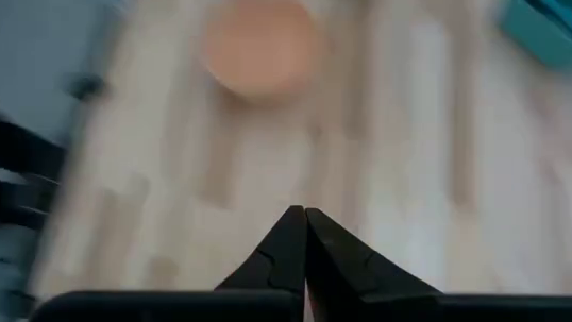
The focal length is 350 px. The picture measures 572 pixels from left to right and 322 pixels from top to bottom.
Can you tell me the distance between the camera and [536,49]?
462mm

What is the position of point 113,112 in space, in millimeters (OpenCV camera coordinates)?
(-250, -71, 488)

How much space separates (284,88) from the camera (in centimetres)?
48.3

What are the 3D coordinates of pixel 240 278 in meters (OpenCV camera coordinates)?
(-0.008, 0.021, 0.062)

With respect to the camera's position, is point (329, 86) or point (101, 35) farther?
point (101, 35)

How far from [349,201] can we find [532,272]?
0.21m

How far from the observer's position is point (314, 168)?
447mm

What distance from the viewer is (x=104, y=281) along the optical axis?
0.42 m

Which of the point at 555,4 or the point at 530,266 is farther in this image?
the point at 555,4

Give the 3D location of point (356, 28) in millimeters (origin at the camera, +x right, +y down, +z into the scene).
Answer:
(102, -194, 507)

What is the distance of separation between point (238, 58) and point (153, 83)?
13.0cm

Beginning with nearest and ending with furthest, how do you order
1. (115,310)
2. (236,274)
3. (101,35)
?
(115,310) < (236,274) < (101,35)

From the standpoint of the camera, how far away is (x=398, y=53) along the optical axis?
490mm

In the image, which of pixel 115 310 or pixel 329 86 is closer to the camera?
pixel 115 310

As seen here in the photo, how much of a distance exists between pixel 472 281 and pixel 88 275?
45.8 centimetres

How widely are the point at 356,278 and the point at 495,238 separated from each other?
42.1 cm

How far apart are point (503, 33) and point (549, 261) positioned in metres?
0.30

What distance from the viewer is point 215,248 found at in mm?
423

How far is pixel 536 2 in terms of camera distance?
461mm

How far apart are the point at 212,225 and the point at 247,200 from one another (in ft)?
0.18

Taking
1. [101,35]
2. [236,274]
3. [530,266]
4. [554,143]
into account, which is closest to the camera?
[236,274]

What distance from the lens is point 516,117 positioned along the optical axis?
1.478 feet

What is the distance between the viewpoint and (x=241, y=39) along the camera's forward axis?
1.605 ft
